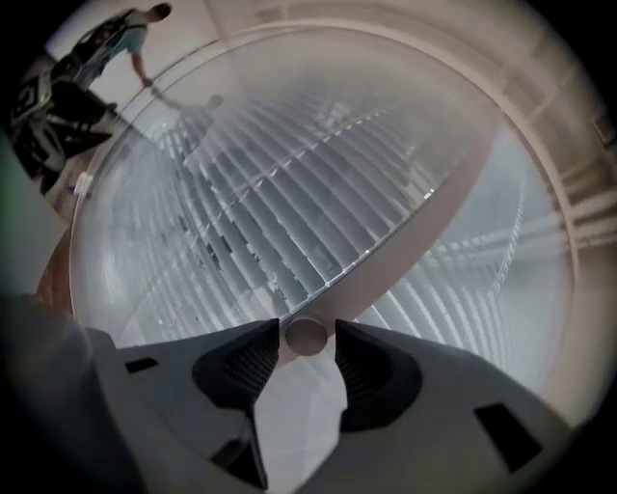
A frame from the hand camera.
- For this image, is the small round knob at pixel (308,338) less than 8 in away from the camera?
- yes
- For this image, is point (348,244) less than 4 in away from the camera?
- no
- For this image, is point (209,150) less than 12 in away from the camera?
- yes
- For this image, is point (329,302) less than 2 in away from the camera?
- no
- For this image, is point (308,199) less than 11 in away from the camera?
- yes
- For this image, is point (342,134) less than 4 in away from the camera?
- no
